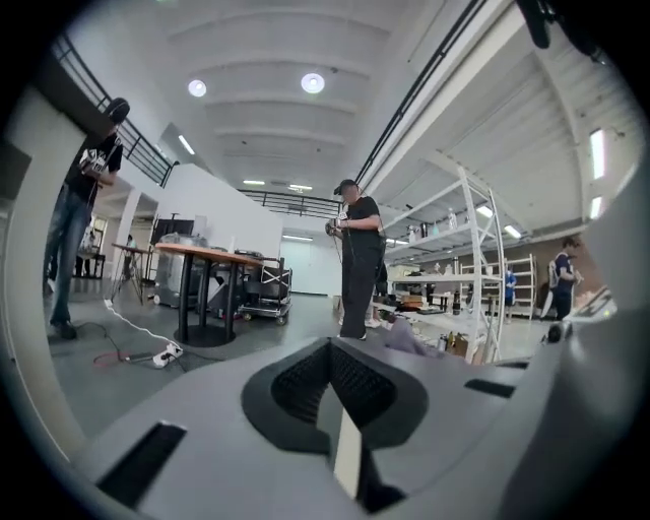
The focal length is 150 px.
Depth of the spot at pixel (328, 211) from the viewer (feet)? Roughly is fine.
About 18 ft
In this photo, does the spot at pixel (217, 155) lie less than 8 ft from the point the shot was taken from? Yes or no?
No
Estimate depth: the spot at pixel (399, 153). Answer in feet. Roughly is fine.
About 6 ft
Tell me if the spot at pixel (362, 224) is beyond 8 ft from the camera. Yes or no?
No
